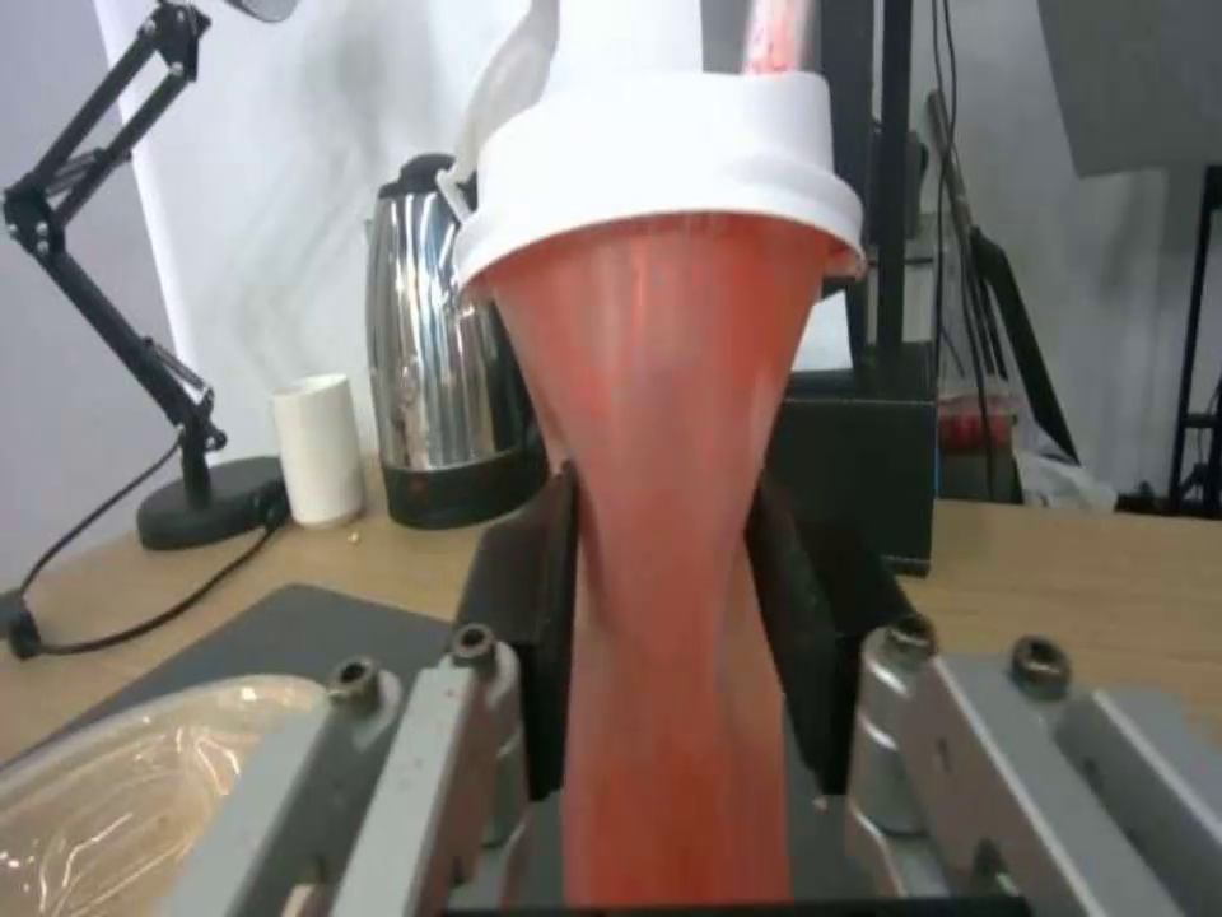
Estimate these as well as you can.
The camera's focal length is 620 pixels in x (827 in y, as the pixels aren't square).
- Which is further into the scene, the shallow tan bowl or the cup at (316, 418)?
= cup
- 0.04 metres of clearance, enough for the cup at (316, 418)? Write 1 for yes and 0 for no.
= 0
